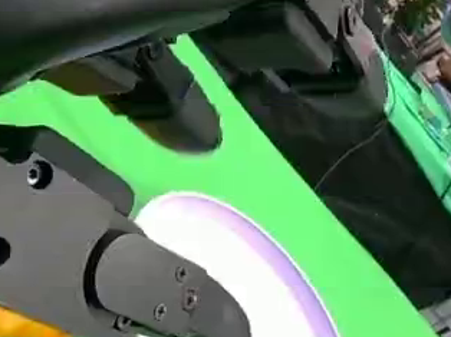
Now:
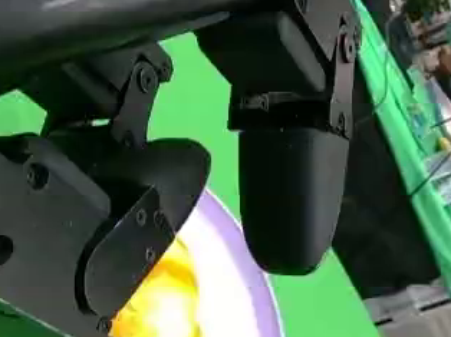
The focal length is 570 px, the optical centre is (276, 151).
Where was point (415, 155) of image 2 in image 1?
[438, 156]
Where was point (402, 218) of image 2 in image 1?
[438, 222]
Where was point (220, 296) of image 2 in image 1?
[272, 316]
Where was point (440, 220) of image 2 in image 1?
out of view
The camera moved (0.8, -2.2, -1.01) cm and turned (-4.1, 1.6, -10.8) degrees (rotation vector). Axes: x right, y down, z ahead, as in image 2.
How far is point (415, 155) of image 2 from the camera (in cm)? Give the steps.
In image 1: (438, 156)
Lens distortion: small
Without the rotation = (438, 156) rotated by (4.1, -1.6, 10.8) degrees = (421, 144)
Parallax in y = 144 - 155 = -11 px
Pixels from centre = 144 - 151 = -7 px
Depth = (focal length · move down - pixels from centre · move ahead) / parallax = (570 · (-2.2) - (-7) · (-1.01)) / (-11) = (-1254 - 7.07) / (-11) = -1261.07 / (-11) = 114.6 cm
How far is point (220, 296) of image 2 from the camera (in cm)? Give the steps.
In image 1: (272, 316)
Lens distortion: small
Without the rotation = (272, 316) rotated by (4.1, -1.6, 10.8) degrees = (230, 268)
Parallax in y = 268 - 296 = -28 px
Pixels from centre = 268 - 151 = 117 px
Depth = (focal length · move down - pixels from centre · move ahead) / parallax = (570 · (-2.2) - 117 · (-1.01)) / (-28) = (-1254 - (-118.17)) / (-28) = -1135.83 / (-28) = 40.6 cm
